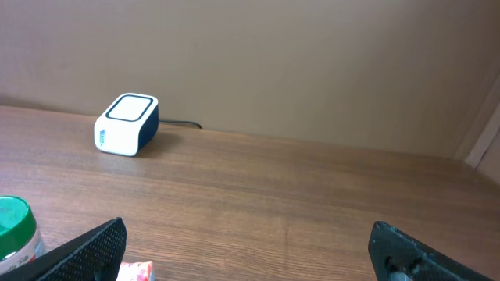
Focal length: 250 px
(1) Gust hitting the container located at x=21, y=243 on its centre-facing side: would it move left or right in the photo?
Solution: left
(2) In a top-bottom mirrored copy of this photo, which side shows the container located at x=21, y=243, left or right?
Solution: left
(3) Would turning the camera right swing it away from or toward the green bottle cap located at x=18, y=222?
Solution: away from
